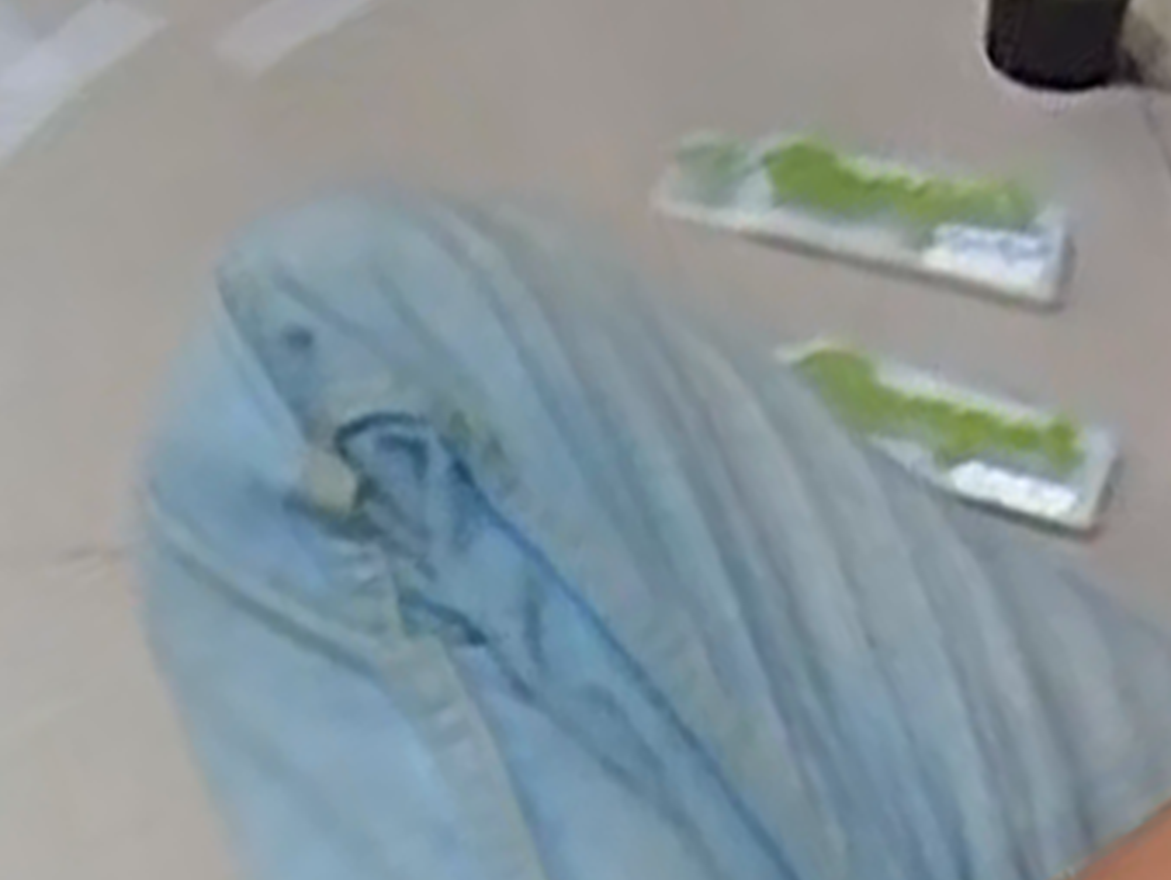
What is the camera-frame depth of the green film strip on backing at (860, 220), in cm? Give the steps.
Edges: (668, 161), (1067, 254)
Physical size across the line of sight ≈ 12.1 cm
Apparent size = √((1067 - 668)² + (254 - 161)²) = 410 px
Focal length ≈ 2710 px
Depth = focal length · physical size / apparent size = 2710 · 12.1 / 410 = 80.0 cm
